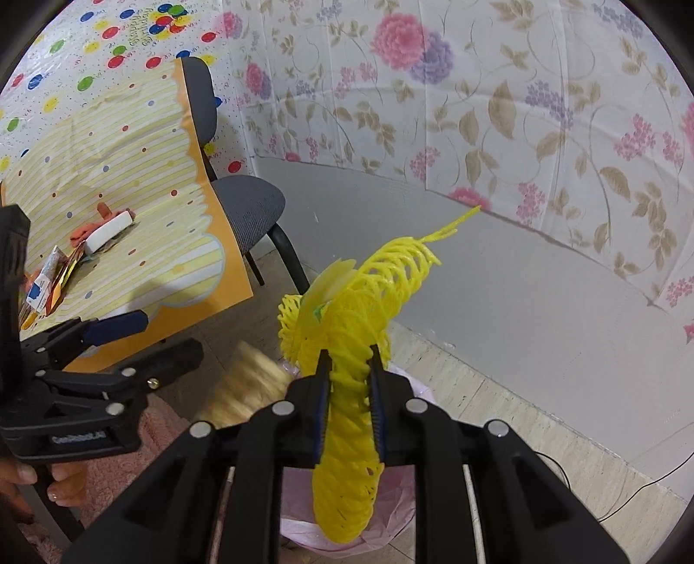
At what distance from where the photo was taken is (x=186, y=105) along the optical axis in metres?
0.394

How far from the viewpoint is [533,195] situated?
11.63 inches

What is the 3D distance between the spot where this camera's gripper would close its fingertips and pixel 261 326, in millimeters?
721

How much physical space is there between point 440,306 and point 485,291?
0.442ft

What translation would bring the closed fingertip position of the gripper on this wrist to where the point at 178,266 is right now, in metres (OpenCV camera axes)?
(-0.183, -0.066, 0.119)

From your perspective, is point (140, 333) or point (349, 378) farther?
point (140, 333)

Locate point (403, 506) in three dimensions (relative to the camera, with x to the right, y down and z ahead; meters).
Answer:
(0.060, 0.226, 0.212)

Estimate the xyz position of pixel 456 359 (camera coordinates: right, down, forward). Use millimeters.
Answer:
(286, 171, 640)

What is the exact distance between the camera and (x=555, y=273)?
0.328 m

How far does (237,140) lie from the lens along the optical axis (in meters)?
0.750

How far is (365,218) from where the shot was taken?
606 mm

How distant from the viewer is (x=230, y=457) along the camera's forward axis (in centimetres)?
6.2

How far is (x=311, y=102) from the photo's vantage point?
1.598ft

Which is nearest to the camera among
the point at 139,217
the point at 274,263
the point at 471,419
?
the point at 139,217

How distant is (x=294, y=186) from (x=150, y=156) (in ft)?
1.411

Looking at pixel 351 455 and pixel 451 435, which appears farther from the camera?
pixel 351 455

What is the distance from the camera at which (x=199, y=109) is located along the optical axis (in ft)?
1.363

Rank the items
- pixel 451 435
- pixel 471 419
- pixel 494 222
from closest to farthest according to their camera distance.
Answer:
1. pixel 451 435
2. pixel 494 222
3. pixel 471 419

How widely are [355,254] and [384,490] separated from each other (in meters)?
0.562

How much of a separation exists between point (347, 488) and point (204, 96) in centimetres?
68.2

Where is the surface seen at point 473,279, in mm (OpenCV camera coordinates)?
(242, -26, 469)

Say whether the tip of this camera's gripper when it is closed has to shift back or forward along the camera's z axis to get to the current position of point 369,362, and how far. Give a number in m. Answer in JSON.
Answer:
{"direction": "back", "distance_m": 0.024}

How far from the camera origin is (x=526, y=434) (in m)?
0.460

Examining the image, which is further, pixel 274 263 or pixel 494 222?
pixel 274 263

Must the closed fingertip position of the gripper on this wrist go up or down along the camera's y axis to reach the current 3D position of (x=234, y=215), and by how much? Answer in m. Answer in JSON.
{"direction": "up", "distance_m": 0.132}

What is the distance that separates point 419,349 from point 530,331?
31.3 cm

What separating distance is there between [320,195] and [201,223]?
425 millimetres
